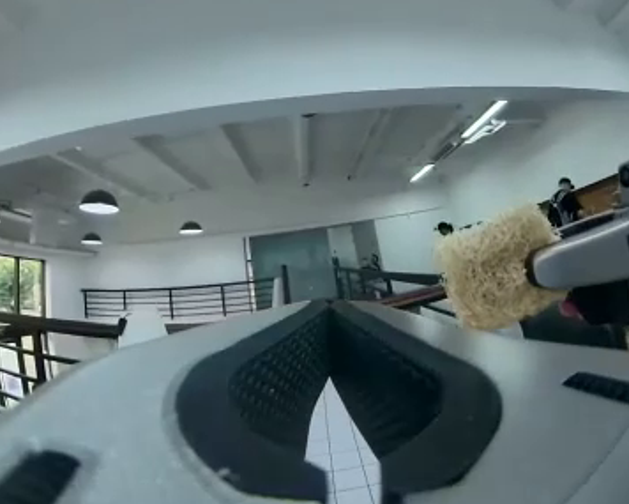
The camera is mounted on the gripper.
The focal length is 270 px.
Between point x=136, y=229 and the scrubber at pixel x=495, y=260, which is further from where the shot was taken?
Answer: Point x=136, y=229 is more distant.
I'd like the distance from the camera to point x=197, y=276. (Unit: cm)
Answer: Somewhere near 616.3 centimeters.
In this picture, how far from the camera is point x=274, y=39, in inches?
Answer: Point x=274, y=39 sits about 52.6 inches away.
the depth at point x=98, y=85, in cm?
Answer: Somewhere near 128.1 centimeters.
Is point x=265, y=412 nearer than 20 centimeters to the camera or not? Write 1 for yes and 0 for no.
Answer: 1
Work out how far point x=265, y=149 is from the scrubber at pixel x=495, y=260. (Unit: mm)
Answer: It comes to 5097 millimeters.
